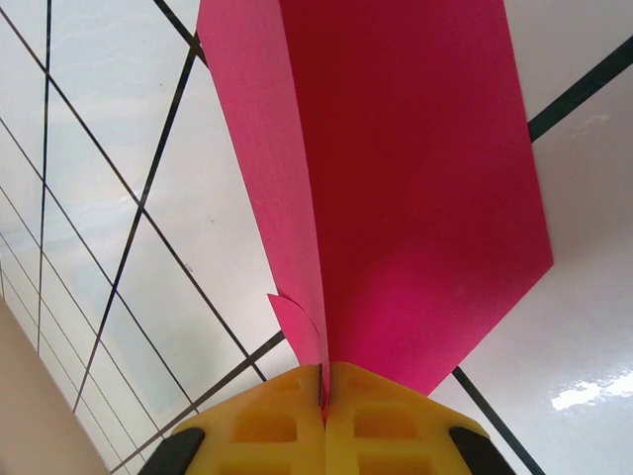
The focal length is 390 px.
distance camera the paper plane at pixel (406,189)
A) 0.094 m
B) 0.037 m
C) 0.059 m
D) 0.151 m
A)

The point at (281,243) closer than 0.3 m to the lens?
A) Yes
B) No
A)

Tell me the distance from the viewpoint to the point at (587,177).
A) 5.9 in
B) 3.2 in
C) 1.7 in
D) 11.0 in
B)

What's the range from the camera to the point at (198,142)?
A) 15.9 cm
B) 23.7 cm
A)

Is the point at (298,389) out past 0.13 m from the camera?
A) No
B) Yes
A)

